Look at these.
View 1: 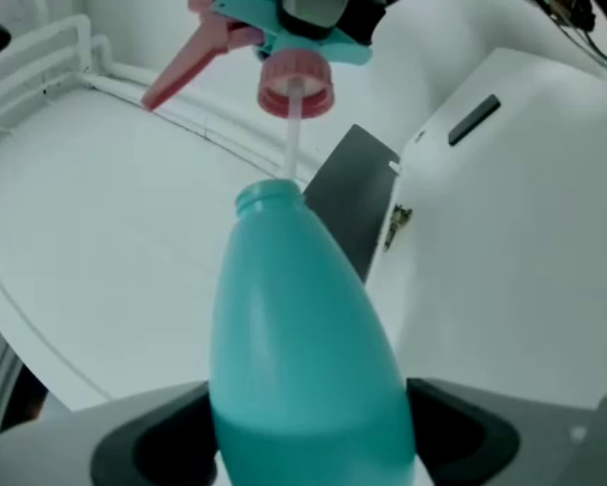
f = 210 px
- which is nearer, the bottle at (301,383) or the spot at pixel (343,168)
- The bottle at (301,383).
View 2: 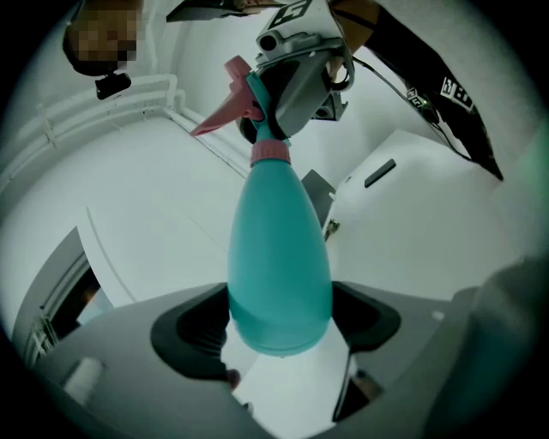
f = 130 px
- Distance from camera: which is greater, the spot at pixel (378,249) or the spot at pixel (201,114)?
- The spot at pixel (201,114).
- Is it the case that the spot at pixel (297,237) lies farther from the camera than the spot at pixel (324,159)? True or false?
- False.
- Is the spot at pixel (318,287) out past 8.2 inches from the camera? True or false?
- False.
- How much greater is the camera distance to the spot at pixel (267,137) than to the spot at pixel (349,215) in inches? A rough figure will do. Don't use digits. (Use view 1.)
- Seventeen inches.
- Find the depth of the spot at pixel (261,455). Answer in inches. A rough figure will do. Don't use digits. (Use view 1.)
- Two inches.
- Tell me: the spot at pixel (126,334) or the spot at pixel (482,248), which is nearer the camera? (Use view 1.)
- The spot at pixel (482,248).
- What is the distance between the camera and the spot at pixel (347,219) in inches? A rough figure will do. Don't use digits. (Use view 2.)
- Nineteen inches.
